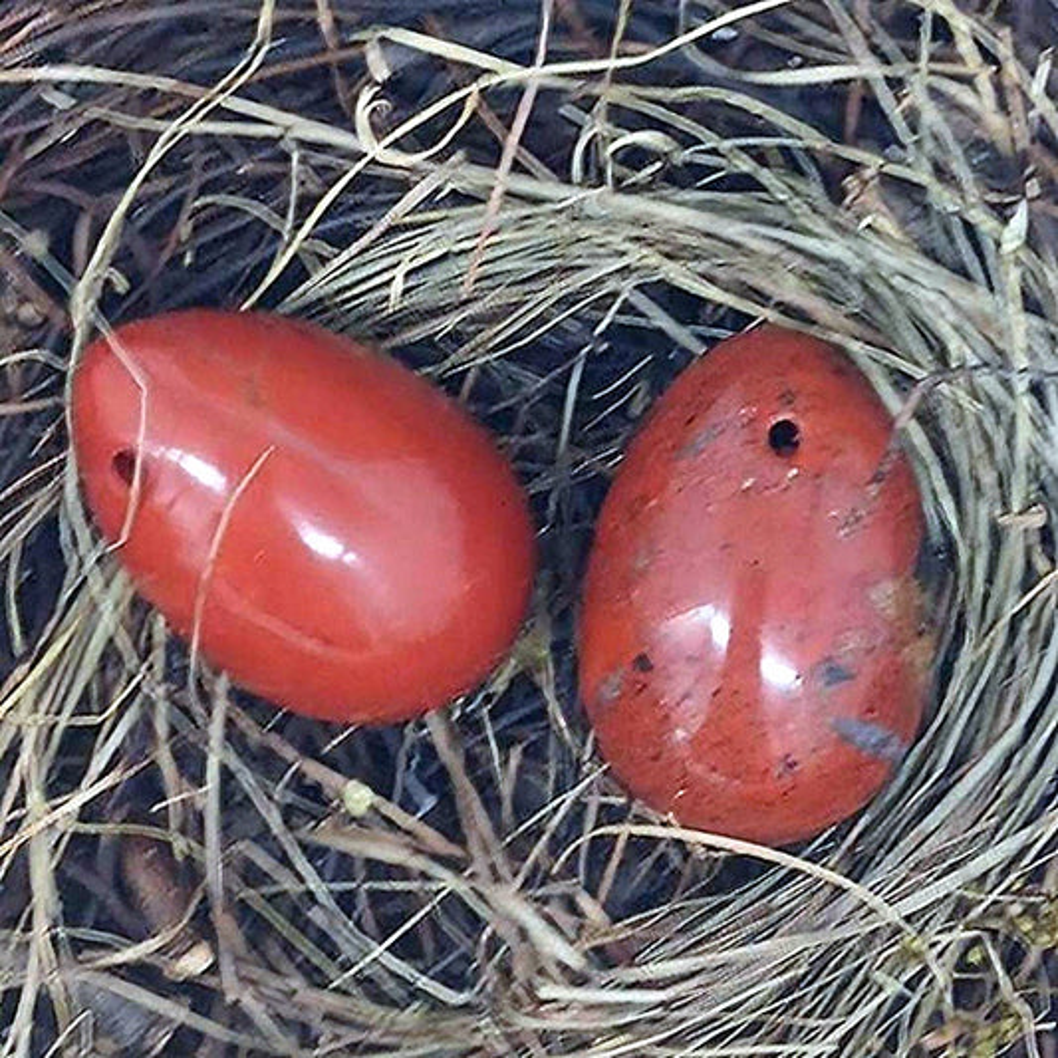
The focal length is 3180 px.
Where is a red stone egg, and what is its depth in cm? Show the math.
Position in the image: (759, 598)
Endpoints: (743, 836), (775, 328)
Span in the image = sqrt((775 - 743)**2 + (836 - 328)**2) = 509 px
Real span ~ 4.2 cm
Depth = focal length * real span / span in the image = 3180 * 4.2 / 509 = 26.2 cm
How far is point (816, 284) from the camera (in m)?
0.278
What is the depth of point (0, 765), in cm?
28.2
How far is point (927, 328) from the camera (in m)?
0.276
